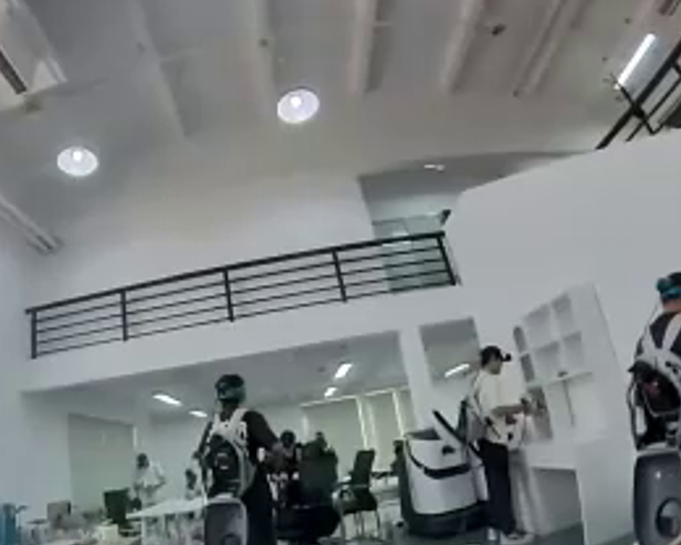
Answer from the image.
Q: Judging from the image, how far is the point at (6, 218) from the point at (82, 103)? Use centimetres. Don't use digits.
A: one hundred ninety-five centimetres
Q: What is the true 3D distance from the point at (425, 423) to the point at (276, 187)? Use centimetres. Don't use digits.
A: three hundred eighty-one centimetres
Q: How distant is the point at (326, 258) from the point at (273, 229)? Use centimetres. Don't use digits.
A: eighty-five centimetres
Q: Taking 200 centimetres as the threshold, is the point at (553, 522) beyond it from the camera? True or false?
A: true
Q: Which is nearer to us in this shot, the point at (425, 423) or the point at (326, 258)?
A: the point at (425, 423)
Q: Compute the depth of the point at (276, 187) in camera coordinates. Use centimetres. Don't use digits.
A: five hundred eighty-nine centimetres
